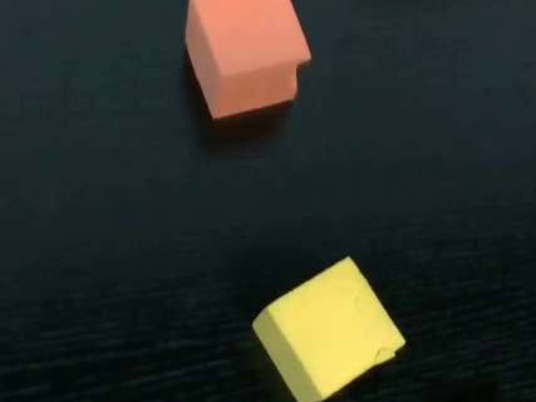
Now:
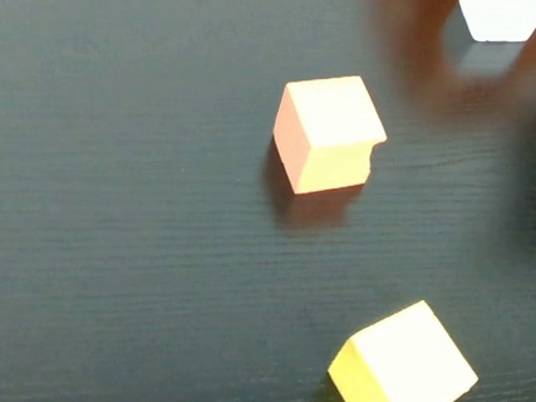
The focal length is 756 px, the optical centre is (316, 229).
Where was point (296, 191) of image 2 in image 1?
[214, 116]
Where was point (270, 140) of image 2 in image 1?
[183, 51]
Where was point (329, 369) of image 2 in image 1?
[253, 326]
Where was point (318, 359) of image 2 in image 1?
[242, 314]
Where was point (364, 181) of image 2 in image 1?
[292, 97]
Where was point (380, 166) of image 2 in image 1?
[312, 75]
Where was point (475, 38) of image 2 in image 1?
out of view
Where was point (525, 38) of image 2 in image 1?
out of view
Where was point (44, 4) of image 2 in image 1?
out of view
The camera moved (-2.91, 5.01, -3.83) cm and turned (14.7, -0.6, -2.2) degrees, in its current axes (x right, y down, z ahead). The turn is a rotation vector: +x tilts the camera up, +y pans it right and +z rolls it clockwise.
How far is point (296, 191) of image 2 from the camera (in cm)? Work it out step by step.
In image 1: (214, 116)
Lens distortion: small
Without the rotation = (214, 116) rotated by (-14.7, 0.6, 2.2) degrees = (223, 307)
Parallax in y = 307 - 191 = 116 px
Pixels from centre = 307 - 229 = 78 px
Depth = (focal length * move down - pixels from centre * move ahead) / parallax = (756 * 5.01 - 78 * (-3.83)) / 116 = (3787.56 - (-298.74)) / 116 = 4086.3 / 116 = 35.2 cm
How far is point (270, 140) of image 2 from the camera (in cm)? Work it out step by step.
In image 1: (183, 51)
Lens distortion: small
Without the rotation = (183, 51) rotated by (-14.7, 0.6, 2.2) degrees = (198, 244)
Parallax in y = 244 - 140 = 104 px
Pixels from centre = 244 - 229 = 15 px
Depth = (focal length * move down - pixels from centre * move ahead) / parallax = (756 * 5.01 - 15 * (-3.83)) / 104 = (3787.56 - (-57.45)) / 104 = 3845.01 / 104 = 37.0 cm
